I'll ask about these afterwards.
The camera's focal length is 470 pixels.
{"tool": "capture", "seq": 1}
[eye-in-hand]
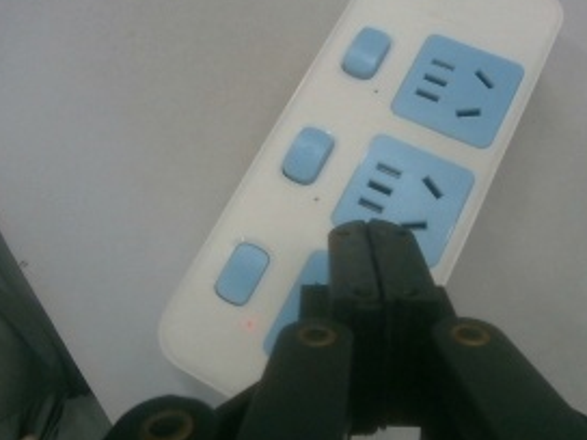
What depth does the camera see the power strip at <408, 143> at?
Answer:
14.5 centimeters
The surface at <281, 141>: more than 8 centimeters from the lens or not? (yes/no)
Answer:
yes
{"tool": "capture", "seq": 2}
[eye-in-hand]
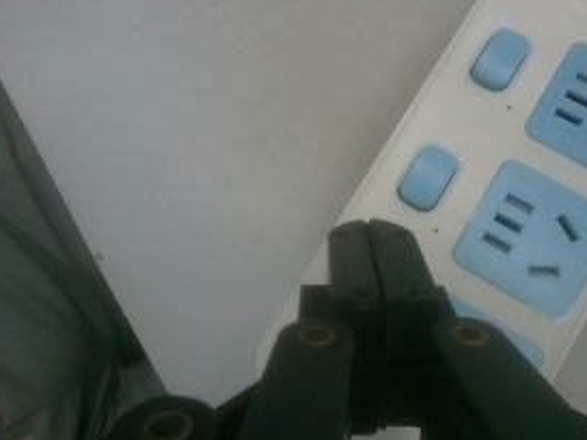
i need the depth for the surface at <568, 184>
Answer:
12.4 centimeters
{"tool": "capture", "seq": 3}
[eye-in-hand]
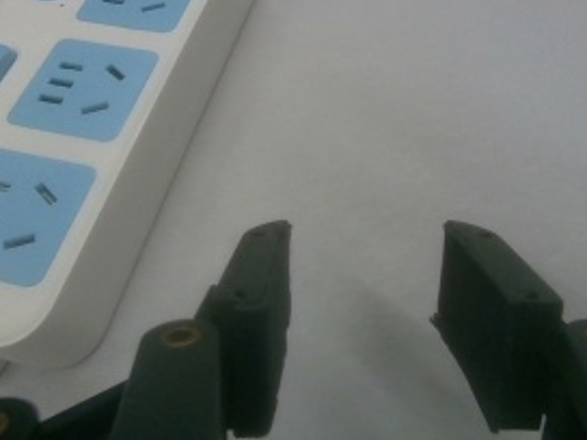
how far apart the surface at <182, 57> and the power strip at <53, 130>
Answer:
4.2 centimeters
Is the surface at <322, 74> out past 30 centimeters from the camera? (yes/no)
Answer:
no
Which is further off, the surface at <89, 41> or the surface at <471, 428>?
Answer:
the surface at <89, 41>
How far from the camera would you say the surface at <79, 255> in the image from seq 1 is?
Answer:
18.1 centimeters
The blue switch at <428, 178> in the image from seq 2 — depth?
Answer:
12.8 centimeters
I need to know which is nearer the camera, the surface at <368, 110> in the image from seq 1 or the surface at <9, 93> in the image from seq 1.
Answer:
the surface at <368, 110> in the image from seq 1
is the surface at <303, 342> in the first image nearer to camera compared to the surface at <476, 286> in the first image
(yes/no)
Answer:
yes
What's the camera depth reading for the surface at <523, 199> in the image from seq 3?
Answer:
14.3 centimeters
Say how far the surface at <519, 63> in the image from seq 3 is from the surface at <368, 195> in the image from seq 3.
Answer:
7.9 centimeters
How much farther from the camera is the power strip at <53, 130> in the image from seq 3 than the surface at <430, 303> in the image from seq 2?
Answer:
5.7 centimeters
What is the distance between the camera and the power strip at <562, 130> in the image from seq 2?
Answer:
12.6 centimeters
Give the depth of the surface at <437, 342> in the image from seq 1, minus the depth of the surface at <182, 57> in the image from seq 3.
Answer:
-7.7 centimeters
